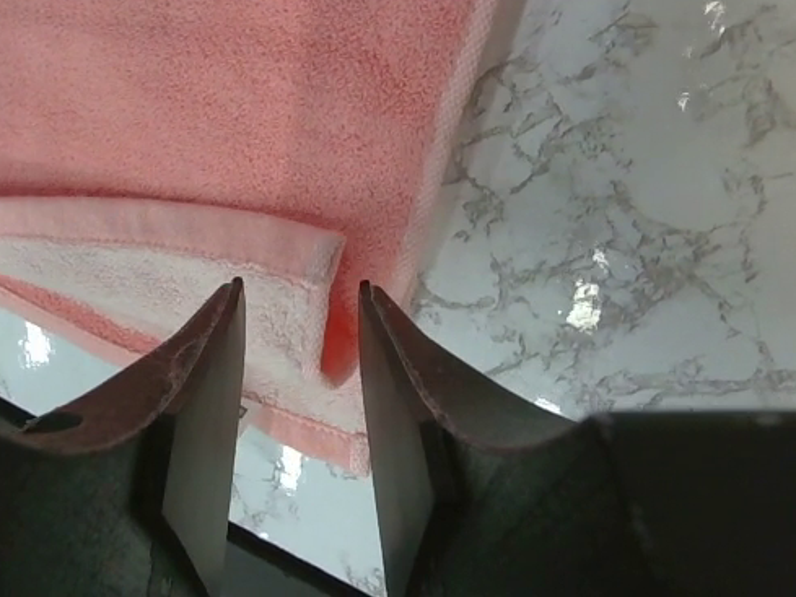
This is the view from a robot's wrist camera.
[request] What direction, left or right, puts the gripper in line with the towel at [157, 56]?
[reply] Left
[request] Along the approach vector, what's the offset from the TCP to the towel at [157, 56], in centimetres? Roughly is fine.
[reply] 7 centimetres
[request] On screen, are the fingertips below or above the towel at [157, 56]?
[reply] Below
